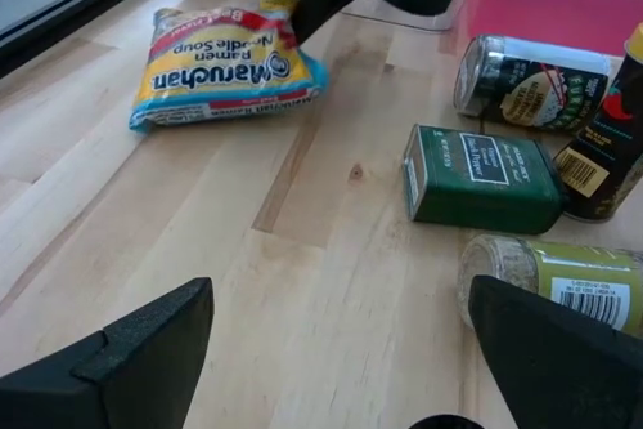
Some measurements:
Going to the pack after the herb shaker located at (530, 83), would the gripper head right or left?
left

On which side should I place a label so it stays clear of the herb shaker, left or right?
left

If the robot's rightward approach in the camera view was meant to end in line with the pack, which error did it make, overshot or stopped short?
overshot

